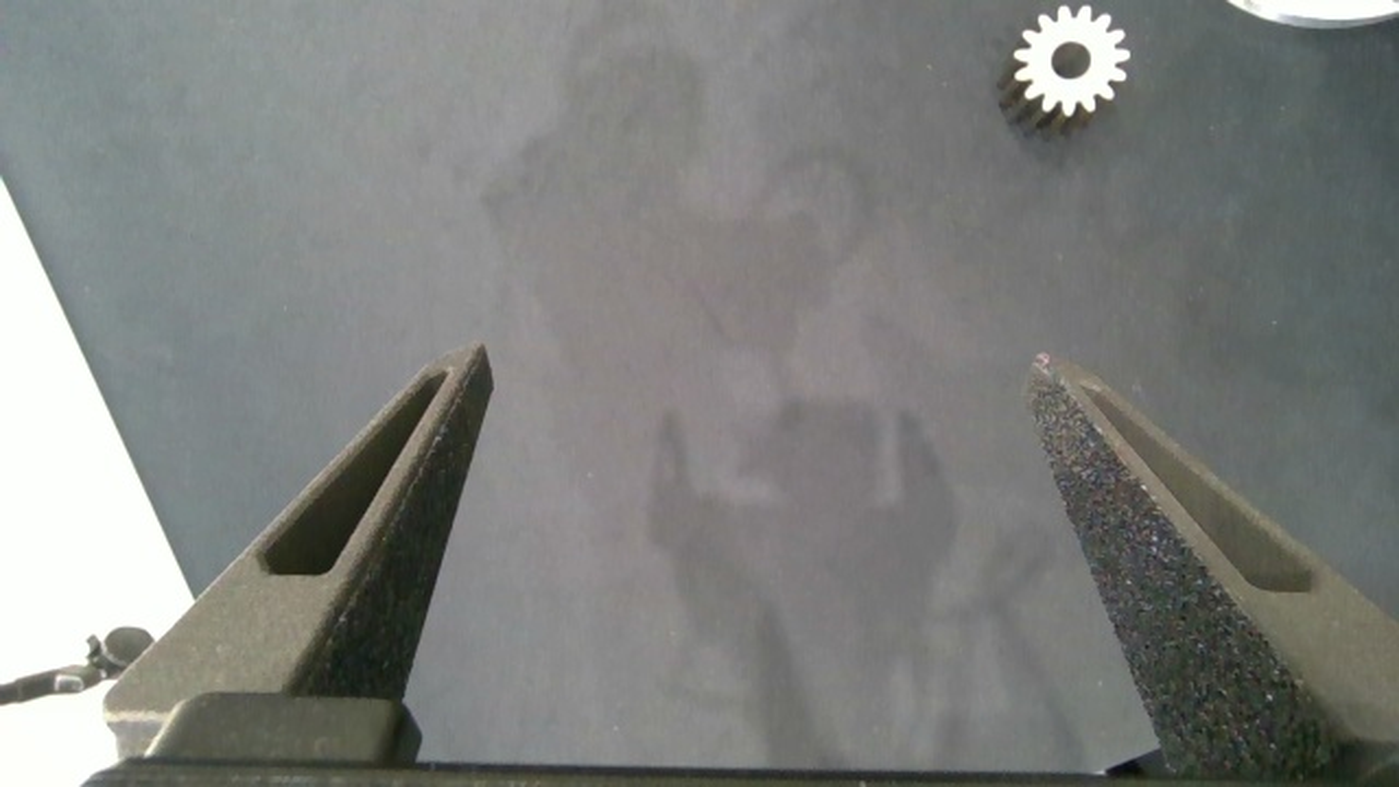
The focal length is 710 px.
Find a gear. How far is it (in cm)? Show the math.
Pixel: (1065, 66)
Edges: (1018, 48), (1114, 92)
Size in pixels = √((1114 - 1018)² + (92 - 48)²) = 106 px
True size ≈ 4.0 cm
Depth = focal length × true size / size in pixels = 710 × 4.0 / 106 = 26.8 cm
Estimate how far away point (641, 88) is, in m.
0.32
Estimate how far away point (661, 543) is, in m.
0.32
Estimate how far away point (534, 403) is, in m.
0.33
